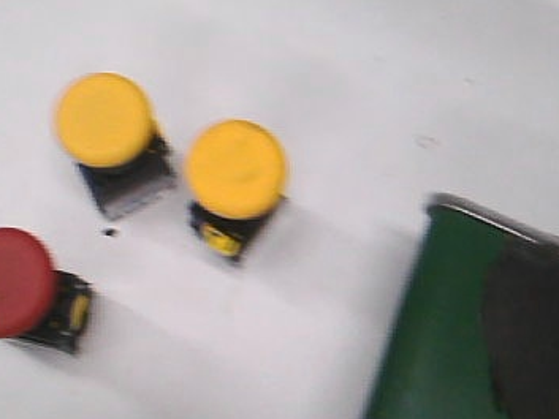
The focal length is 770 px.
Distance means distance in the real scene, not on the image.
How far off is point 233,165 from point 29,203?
12.0 centimetres

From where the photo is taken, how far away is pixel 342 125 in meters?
0.372

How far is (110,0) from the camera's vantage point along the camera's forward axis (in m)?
0.387

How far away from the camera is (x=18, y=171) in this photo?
0.357 metres

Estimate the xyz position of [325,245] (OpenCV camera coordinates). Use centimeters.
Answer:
(2.0, 1.6, 35.3)

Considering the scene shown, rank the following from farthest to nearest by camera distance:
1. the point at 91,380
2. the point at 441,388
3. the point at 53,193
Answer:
the point at 53,193, the point at 91,380, the point at 441,388

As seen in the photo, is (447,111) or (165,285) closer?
(165,285)

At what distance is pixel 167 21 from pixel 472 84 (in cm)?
15.5

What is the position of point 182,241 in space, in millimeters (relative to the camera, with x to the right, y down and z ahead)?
(-44, 14, 352)

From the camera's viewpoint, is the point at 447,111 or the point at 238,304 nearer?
the point at 238,304

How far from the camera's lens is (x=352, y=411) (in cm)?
33.2

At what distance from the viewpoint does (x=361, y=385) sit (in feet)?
1.100

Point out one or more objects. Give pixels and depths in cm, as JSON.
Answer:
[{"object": "white table", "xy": [361, 40], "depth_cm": 38.6}]

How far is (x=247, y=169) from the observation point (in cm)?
28.5

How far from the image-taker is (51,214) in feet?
1.157

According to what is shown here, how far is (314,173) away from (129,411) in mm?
131

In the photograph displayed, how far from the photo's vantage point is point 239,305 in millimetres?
344

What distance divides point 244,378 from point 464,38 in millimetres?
196
